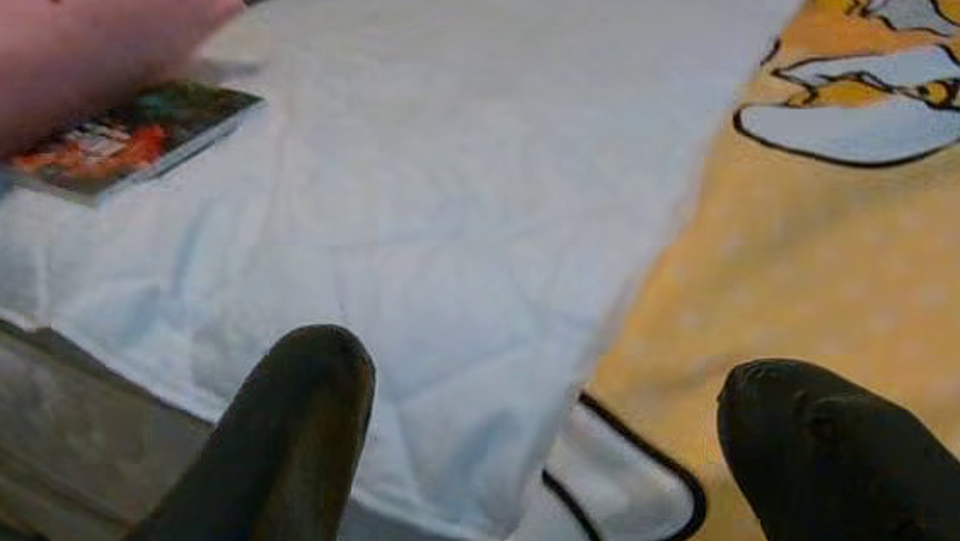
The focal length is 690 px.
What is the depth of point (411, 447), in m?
0.35
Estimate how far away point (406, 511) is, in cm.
35.2
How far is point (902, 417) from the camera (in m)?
0.08
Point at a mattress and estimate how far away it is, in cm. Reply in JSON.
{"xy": [459, 183], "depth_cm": 48.4}
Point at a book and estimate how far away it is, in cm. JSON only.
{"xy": [171, 122], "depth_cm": 64.4}
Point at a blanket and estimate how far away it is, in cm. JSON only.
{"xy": [856, 243], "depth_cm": 34.3}
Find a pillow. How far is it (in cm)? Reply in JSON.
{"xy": [57, 29], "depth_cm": 62.1}
